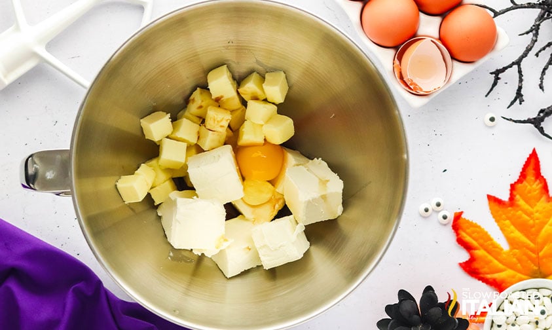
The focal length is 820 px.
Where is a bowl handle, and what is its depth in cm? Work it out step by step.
Position in the image: (47, 172)
Edge pixels: (21, 170), (69, 173)
Span in pixels = √((69 − 21)² + (173 − 170)²) = 48 px
Actual span ≈ 3.5 cm
Distance from the camera = focal length × actual span / span in pixels = 820 × 3.5 / 48 = 59.8 cm
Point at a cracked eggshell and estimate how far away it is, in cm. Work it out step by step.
Position in the image: (422, 65)
Edge pixels: (395, 74), (450, 56)
Span in pixels = √((450 − 395)² + (74 − 56)²) = 58 px
Actual span ≈ 4.7 cm
Distance from the camera = focal length × actual span / span in pixels = 820 × 4.7 / 58 = 66.4 cm
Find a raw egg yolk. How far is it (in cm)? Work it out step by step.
Position in the image: (260, 161)
Edge pixels: (238, 163), (283, 160)
Span in pixels = √((283 − 238)² + (163 − 160)²) = 45 px
Actual span ≈ 3.6 cm
Distance from the camera = focal length × actual span / span in pixels = 820 × 3.6 / 45 = 65.6 cm
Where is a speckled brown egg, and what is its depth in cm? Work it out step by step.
Position in the image: (468, 33)
Edge pixels: (459, 6), (477, 59)
Span in pixels = √((477 − 459)² + (59 − 6)²) = 56 px
Actual span ≈ 4.5 cm
Distance from the camera = focal length × actual span / span in pixels = 820 × 4.5 / 56 = 65.9 cm
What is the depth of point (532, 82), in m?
0.71
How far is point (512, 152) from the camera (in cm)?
71.6
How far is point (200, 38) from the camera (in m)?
0.60
